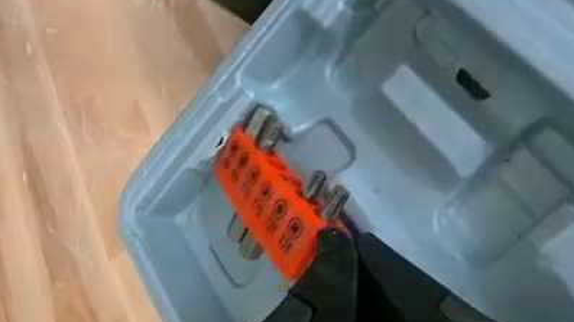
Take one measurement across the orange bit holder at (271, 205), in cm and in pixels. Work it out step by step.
Actual size ≈ 1.9 cm
Opposite edges: (243, 224), (296, 175)
Size in pixels = √((296 - 243)² + (224 - 175)²) = 72 px
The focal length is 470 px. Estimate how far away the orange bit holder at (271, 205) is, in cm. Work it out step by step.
Depth = focal length × actual size / size in pixels = 470 × 1.9 / 72 = 12.4 cm
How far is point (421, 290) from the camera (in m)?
0.075
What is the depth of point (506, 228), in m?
0.110
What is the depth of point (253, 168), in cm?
12.8
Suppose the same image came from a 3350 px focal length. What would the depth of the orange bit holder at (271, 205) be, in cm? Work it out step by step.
Depth = focal length × actual size / size in pixels = 3350 × 1.9 / 72 = 88.4 cm
